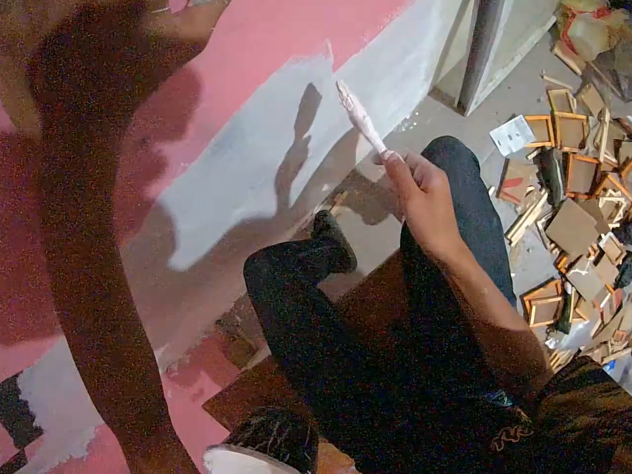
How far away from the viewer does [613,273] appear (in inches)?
37.87

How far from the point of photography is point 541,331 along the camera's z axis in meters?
1.16

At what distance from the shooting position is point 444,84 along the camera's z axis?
990mm

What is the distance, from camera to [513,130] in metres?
1.05

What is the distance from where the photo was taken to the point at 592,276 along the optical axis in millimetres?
994

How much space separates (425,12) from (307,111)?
269 millimetres

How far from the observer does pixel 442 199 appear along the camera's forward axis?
10.95 inches

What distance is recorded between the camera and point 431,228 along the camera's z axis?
273 mm

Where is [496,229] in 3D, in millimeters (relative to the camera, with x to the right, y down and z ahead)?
(291, -9, 424)

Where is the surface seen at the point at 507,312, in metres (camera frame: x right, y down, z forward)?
(0.219, 0.090, 0.289)

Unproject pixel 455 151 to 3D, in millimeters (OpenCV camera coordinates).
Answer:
(229, -140, 443)

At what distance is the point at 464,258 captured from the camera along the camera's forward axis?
11.03 inches

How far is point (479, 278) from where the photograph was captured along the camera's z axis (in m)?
0.28
